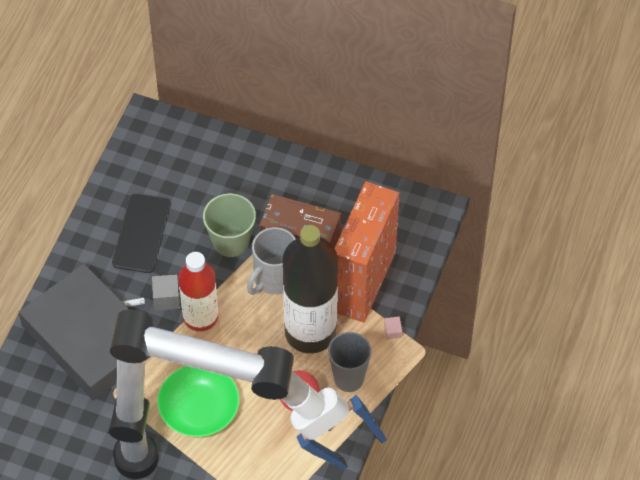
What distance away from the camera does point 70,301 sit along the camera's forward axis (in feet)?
11.295

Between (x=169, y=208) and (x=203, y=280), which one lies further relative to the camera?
(x=169, y=208)

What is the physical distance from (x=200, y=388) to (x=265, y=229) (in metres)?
0.289

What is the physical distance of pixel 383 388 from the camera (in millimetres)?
3415

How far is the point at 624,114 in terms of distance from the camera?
4661mm

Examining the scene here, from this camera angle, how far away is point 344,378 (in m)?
3.359

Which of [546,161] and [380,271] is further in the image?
[546,161]

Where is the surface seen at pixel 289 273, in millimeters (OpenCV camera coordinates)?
(-48, 53, 3258)

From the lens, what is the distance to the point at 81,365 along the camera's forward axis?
337.9cm

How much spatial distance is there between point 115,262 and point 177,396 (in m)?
0.281

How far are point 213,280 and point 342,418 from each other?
400mm

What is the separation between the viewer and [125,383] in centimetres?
307.2

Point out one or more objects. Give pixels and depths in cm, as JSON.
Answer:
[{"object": "mug", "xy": [269, 261], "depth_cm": 353.9}, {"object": "block", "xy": [393, 328], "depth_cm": 345.2}]

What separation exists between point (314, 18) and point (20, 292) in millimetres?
1186

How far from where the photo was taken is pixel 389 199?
11.099ft

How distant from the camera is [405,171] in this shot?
382.7 cm

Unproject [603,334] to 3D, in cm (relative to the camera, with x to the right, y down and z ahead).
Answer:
(59.9, 20.0, 436.3)
